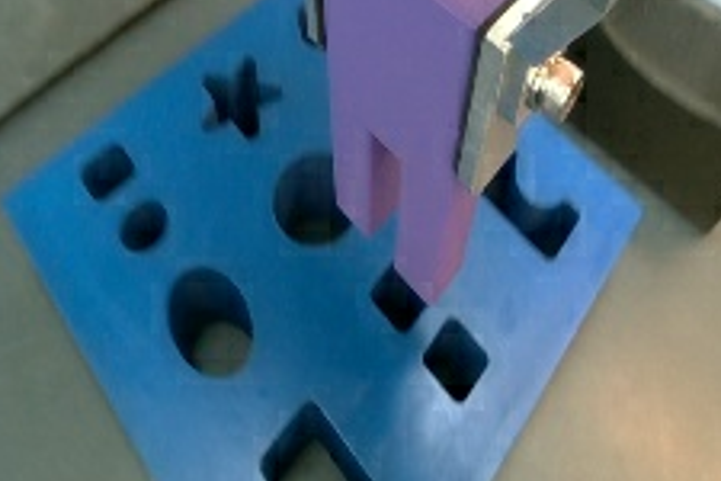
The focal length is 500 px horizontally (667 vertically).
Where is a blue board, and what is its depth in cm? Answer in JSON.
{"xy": [203, 200], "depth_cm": 24.3}
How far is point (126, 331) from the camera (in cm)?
21.2
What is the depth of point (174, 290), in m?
0.224
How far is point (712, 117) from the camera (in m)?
0.274
